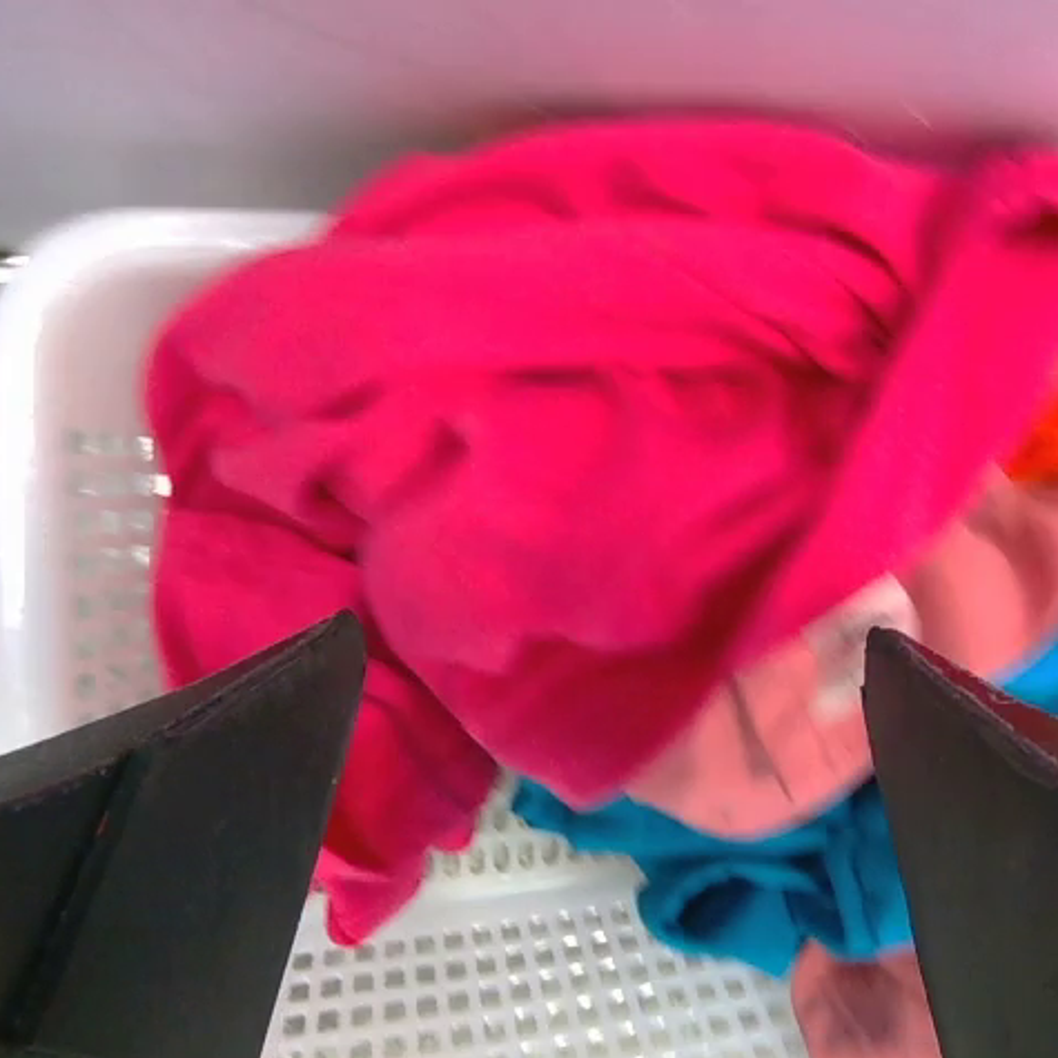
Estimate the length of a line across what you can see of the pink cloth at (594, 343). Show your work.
Real span ≈ 12.8 cm
Edges: (472, 154), (783, 637)
Span in pixels = √((783 - 472)² + (637 - 154)²) = 574 px
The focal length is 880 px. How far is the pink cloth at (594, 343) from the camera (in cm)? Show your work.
Depth = focal length × real span / span in pixels = 880 × 12.8 / 574 = 19.6 cm
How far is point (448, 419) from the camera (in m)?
0.18
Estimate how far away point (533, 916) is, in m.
0.32
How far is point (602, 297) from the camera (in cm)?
18.4
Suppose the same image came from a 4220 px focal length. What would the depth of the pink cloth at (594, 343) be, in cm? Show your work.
Depth = focal length × real span / span in pixels = 4220 × 12.8 / 574 = 94.1 cm
